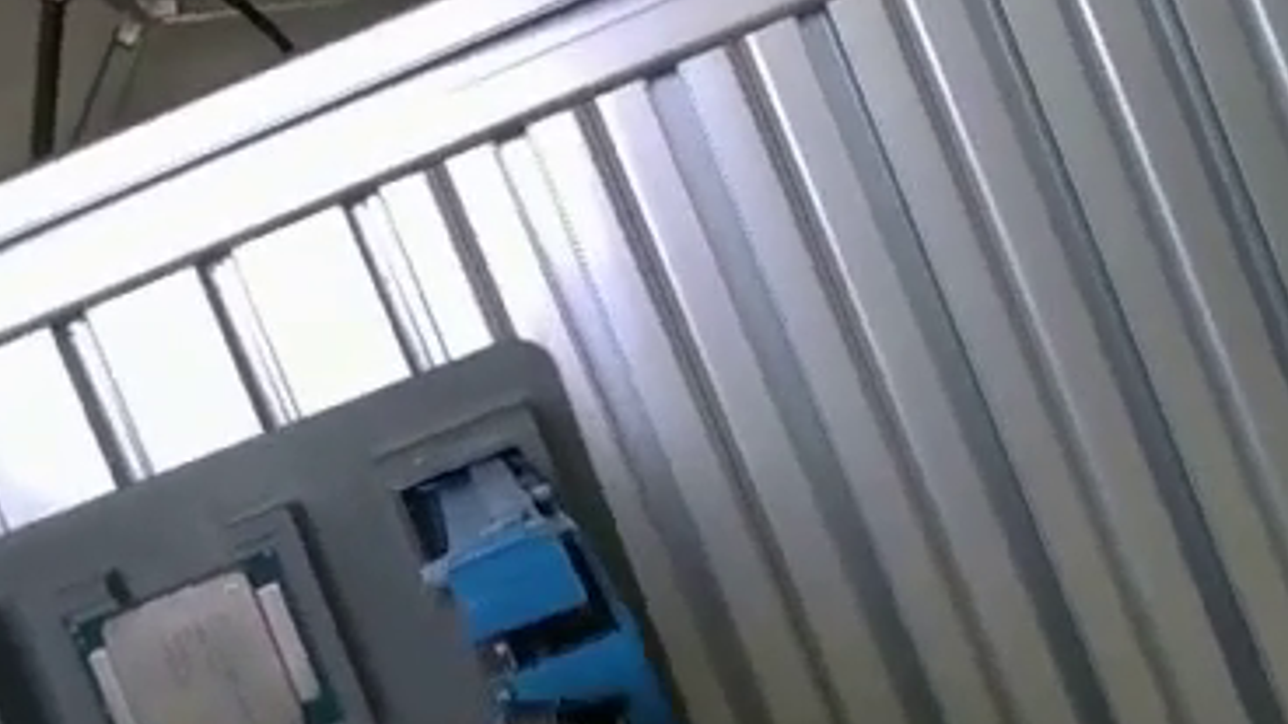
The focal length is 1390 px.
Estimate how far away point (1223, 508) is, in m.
0.340
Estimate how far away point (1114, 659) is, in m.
0.341
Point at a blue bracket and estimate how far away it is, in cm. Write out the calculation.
Location: (512, 564)
Edge pixels: (497, 688), (629, 609)
Size in pixels = sqrt((629 - 497)^2 + (688 - 609)^2) = 154 px
Real size ≈ 2.1 cm
Depth = focal length * real size / size in pixels = 1390 * 2.1 / 154 = 19.0 cm
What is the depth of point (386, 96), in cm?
34.2
